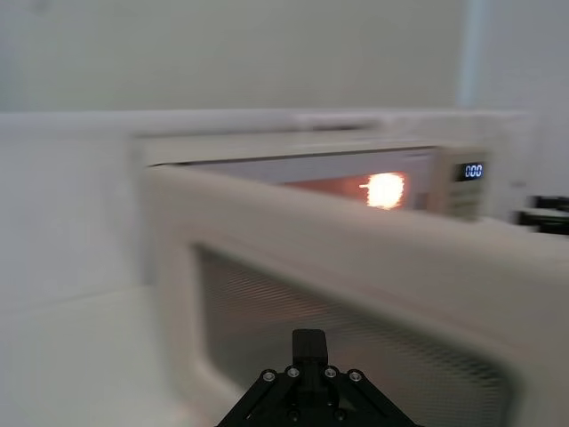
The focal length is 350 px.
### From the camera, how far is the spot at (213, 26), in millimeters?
649 millimeters

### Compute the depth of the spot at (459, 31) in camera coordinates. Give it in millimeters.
996 millimeters

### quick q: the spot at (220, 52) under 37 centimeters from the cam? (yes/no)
No

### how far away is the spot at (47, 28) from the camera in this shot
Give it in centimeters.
52.7 centimeters

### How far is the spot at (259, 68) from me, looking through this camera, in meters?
0.719 meters

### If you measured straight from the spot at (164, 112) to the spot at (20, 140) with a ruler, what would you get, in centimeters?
19.6 centimeters

